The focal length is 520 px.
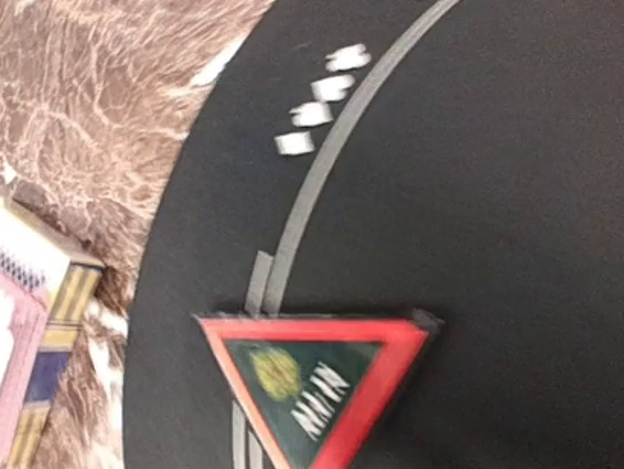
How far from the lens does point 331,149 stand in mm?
159

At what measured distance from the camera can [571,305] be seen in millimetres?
131

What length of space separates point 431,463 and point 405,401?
0.065ft

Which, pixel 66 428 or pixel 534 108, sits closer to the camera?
pixel 534 108

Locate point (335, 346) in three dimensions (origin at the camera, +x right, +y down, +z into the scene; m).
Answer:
(0.006, 0.030, 0.138)

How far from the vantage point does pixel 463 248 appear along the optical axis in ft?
0.467

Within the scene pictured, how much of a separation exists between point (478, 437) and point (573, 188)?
7.6 centimetres

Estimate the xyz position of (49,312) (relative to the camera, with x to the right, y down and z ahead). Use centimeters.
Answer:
(-8.8, 2.5, 15.9)

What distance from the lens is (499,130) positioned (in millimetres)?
145

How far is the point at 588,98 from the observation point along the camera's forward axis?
139 millimetres

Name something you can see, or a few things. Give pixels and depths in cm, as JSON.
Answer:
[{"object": "red triangle", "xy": [318, 386], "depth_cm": 13.7}, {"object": "black round mat", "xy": [539, 197], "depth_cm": 13.9}]

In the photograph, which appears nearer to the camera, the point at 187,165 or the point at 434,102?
the point at 434,102

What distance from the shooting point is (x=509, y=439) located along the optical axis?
12.9 centimetres

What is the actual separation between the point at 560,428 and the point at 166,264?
131 millimetres

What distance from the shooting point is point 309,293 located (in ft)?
0.501

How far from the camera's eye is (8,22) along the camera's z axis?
22.5 cm

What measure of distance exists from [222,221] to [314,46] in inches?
2.56
